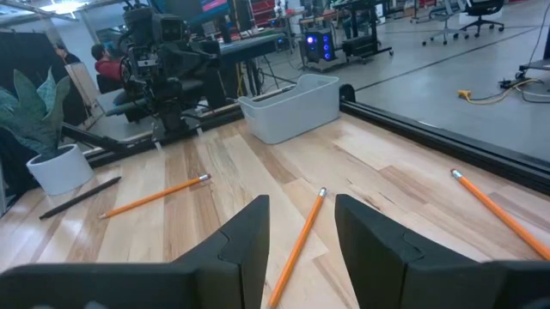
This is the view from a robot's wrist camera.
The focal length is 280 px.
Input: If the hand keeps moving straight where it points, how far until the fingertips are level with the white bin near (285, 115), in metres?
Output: About 0.432 metres along the axis.
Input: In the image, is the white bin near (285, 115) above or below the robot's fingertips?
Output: The white bin near (285, 115) appears above the robot's fingertips in the image.
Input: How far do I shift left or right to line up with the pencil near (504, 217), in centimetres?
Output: Just about 21.4 centimetres to the right.
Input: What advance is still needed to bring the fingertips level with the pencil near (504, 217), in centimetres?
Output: 13.8 centimetres in the pointing direction.
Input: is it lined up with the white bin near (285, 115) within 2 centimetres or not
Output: No.
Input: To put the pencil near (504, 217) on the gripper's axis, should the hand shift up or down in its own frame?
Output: In the gripper frame, pointing straight at the pencil near (504, 217) requires the gripper to move down.
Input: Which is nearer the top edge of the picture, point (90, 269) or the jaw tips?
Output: The jaw tips are closer to the top edge than point (90, 269).
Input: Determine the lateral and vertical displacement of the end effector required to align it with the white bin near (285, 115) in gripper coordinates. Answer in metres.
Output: It's 0.006 metres to the right and 0.060 metres down in the gripper's frame.
